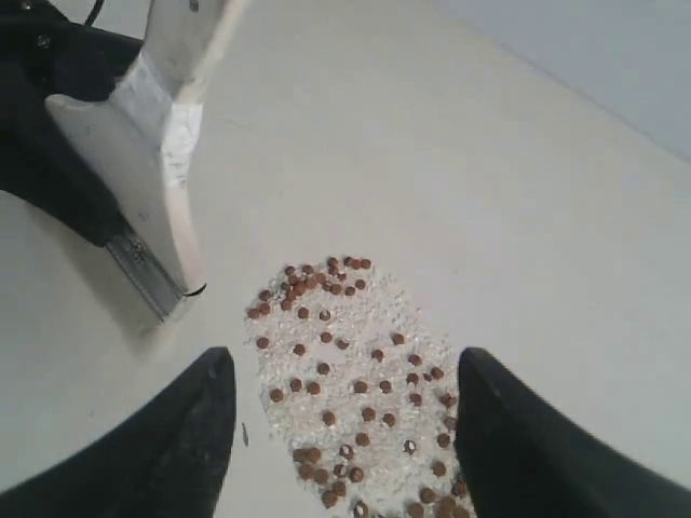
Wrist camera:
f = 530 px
<question>Is it the case that the point at (263, 427) lies farther from the camera than the point at (447, 259)?
A: Yes B: No</question>
<answer>B</answer>
<question>Between the point at (350, 46) and the point at (265, 401), which is nearer the lens?
A: the point at (350, 46) B: the point at (265, 401)</question>
<answer>B</answer>
<question>Distance, the point at (265, 401) to the beans near (361, 385)?
A: 12.4 cm B: 25.7 cm C: 6.0 cm D: 53.1 cm</question>
<answer>C</answer>
<question>The beans near (361, 385) is how far from the camera?
A: 33.4 cm B: 135.5 cm C: 67.3 cm D: 272.8 cm</question>
<answer>A</answer>
<question>which of the point at (487, 98) and the point at (222, 213) does the camera see from farther away
A: the point at (222, 213) B: the point at (487, 98)</question>
<answer>B</answer>
<question>Measure the point at (388, 428) to the point at (447, 259), straight line.
A: 7.4 cm B: 29.9 cm C: 14.9 cm</question>
<answer>C</answer>
